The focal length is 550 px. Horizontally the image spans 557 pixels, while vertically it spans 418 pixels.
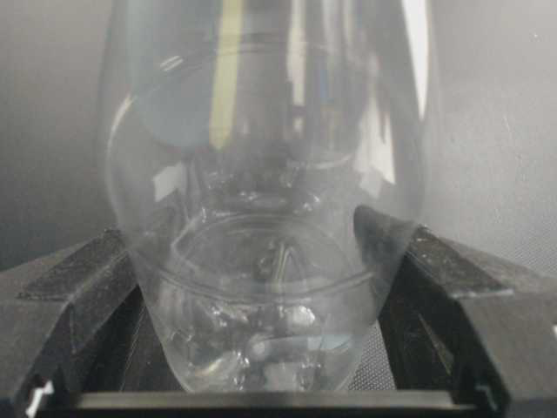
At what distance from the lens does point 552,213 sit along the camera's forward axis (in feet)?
0.632

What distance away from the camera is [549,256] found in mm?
184

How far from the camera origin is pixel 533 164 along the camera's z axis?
20.2 cm

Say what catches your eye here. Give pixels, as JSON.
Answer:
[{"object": "bottle", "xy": [271, 200]}]
